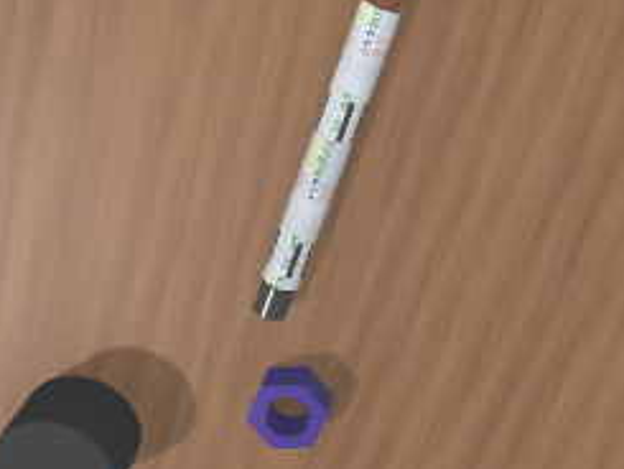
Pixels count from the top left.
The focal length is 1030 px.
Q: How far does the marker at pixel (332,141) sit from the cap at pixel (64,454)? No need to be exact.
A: About 142 mm.
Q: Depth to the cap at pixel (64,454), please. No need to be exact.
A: 355 mm.
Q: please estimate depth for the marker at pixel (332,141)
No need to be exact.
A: Estimated at 322 mm.
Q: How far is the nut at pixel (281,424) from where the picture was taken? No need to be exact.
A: 369 mm.
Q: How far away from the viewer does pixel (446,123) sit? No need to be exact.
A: Around 328 mm.
